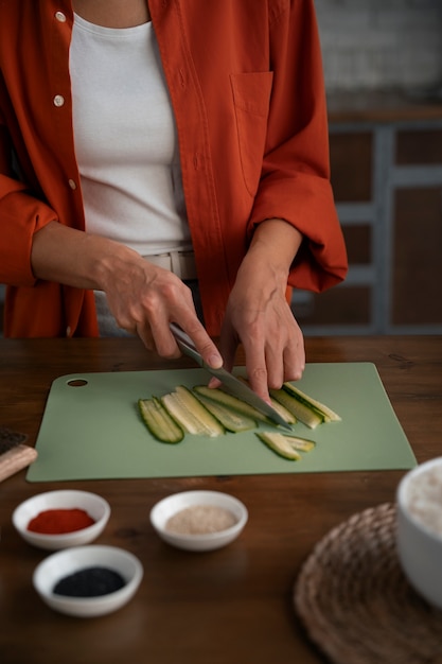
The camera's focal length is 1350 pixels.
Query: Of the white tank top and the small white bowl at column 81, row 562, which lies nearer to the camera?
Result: the small white bowl
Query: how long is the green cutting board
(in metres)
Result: 0.37 metres
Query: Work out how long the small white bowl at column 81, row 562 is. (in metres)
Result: 0.09 metres
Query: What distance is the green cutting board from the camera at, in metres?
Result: 1.37 metres
